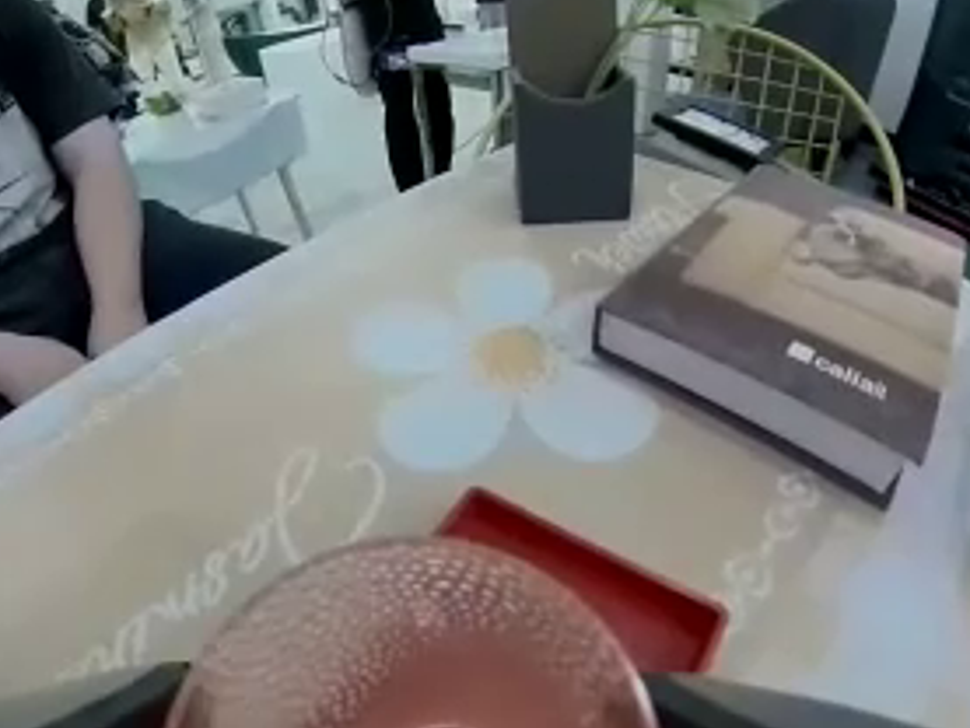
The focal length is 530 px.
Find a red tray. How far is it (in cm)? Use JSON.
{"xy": [674, 631], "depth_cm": 16.0}
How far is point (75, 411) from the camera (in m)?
0.299
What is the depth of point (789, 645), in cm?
15.4
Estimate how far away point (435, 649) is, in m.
0.101
